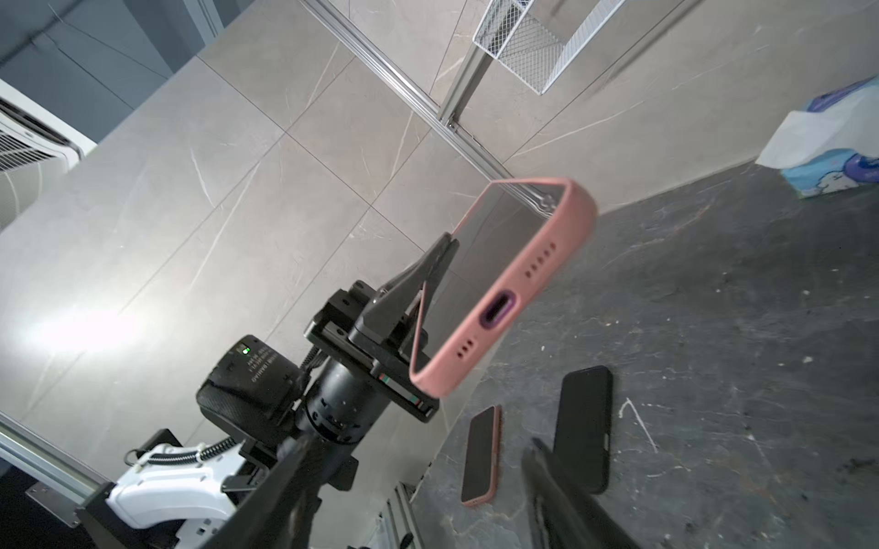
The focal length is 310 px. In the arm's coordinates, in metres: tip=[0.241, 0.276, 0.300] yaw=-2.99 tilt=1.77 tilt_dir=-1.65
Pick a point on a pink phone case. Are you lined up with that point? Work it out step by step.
Pink phone case: pixel (566, 231)
Spot straight below the gripper: below the image
Gap right in the image ≈ 0.071 m
Gap up in the image ≈ -0.009 m, after correcting for the viewing angle (in raw pixels, the point is above the landing spot)
Image right, in the arm's axes = (cos(yaw), sin(yaw)) = (cos(-2.99), sin(-2.99)) = (-0.989, -0.151)
Image up, in the arm's axes = (-sin(yaw), cos(yaw)) = (0.151, -0.989)
Move = gap right · image right + gap up · image up = 0.071 · (-0.989, -0.151) + (-0.009) · (0.151, -0.989) = (-0.072, -0.002) m
Target = tip + move = (0.241, 0.276) + (-0.072, -0.002) = (0.169, 0.274) m
Distance to move = √((-0.072)² + (-0.002)²) = 0.072 m
Lined up (within 0.02 m)? 0.072 ≥ 0.02, so no
